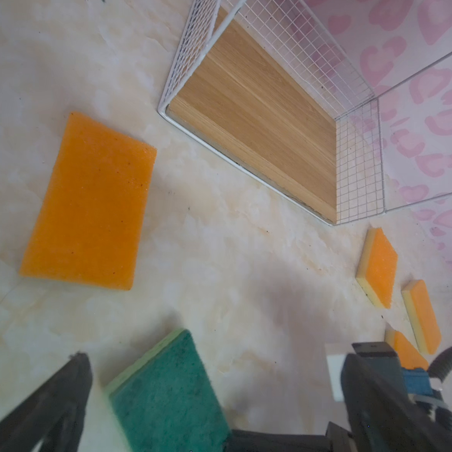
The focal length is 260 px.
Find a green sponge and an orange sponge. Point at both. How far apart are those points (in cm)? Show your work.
Green sponge: pixel (165, 404), depth ≈ 18.4 cm
Orange sponge: pixel (83, 244), depth ≈ 17.9 cm
Difference in the image plane ≈ 12.1 cm
Depth difference = 18.4 - 17.9 = 0.5 cm
Total distance = √(difference in the image plane² + depth difference²) = √(12.1² + 0.5²) = 12.1 cm
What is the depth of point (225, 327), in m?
0.254
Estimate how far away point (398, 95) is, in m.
0.509
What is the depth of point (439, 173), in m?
0.580
